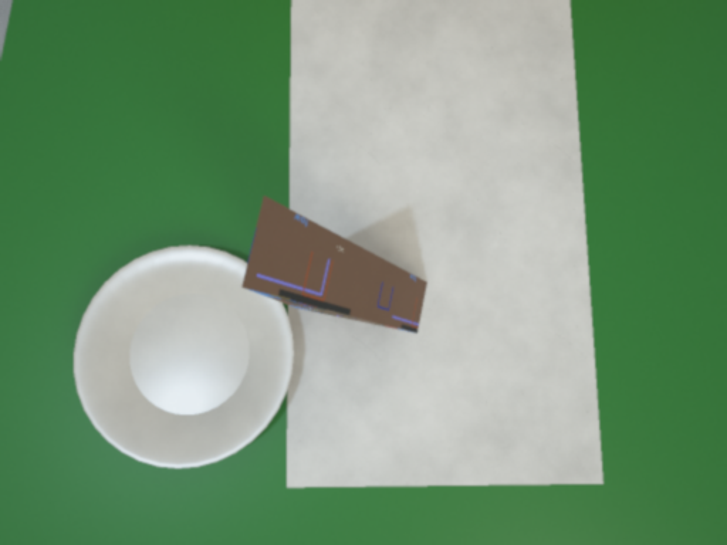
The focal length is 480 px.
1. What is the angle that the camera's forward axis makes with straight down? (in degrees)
7°
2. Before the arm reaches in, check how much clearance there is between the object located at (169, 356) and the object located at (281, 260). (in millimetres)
7 millimeters
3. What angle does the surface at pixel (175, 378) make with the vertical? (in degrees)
90°
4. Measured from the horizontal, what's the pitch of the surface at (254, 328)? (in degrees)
25°
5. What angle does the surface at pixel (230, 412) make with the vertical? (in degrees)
66°
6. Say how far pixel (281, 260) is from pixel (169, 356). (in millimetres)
193 millimeters
